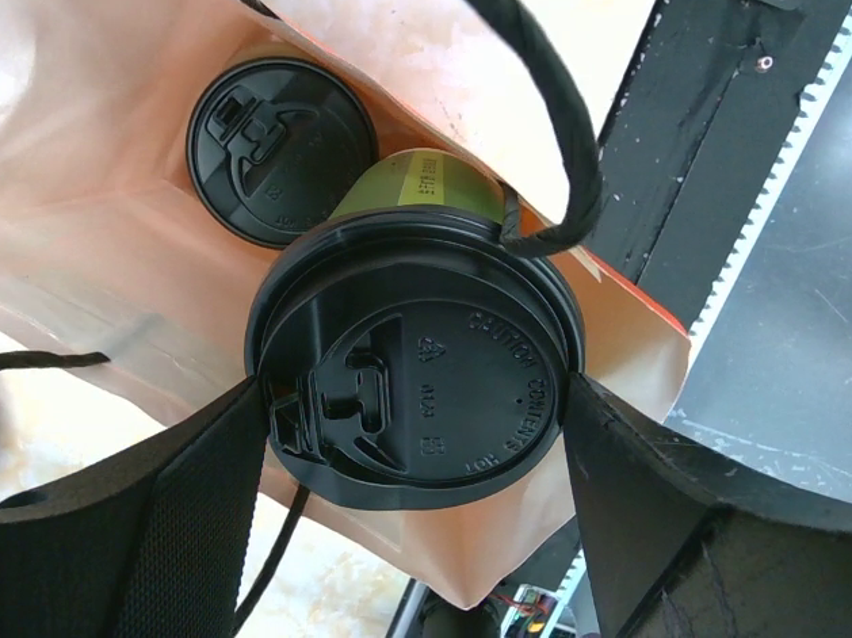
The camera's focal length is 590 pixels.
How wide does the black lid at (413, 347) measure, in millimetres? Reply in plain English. It measures about 81 mm.
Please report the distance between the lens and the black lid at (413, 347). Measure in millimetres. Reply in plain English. About 138 mm from the camera.
